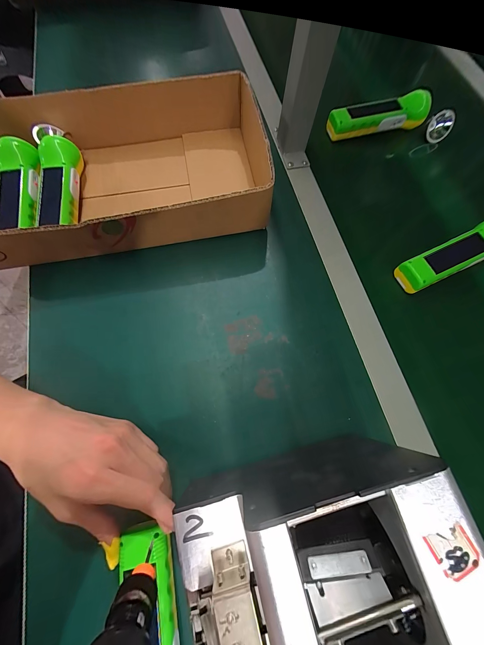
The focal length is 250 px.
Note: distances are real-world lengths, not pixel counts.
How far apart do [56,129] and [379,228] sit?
800mm

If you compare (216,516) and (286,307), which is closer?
(216,516)

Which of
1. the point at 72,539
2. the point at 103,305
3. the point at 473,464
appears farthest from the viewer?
the point at 473,464

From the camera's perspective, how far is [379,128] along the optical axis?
0.433 metres

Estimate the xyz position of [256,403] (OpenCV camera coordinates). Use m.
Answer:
(0.017, 0.094, 0.287)

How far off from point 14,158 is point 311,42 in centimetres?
41.4

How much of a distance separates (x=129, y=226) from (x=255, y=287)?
172mm

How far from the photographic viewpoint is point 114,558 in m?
0.216

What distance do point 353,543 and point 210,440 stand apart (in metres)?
0.159

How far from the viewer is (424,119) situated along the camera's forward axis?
0.437 metres

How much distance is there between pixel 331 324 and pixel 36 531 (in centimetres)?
38.3

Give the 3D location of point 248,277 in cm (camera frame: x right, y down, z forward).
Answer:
(0.9, -6.2, 34.0)

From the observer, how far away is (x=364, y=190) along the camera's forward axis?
62.8cm

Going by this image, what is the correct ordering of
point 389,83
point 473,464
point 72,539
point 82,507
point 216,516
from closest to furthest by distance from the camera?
point 216,516
point 82,507
point 72,539
point 473,464
point 389,83

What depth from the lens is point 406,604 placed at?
0.443 ft

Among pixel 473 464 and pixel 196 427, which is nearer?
pixel 196 427

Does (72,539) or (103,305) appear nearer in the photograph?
(72,539)

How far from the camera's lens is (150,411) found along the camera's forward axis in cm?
28.4

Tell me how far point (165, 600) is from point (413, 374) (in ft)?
1.626

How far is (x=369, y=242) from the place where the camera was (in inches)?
31.47

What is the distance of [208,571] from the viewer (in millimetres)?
177

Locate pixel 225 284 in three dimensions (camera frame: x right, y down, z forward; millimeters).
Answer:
(-23, -52, 337)

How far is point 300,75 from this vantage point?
1.050ft
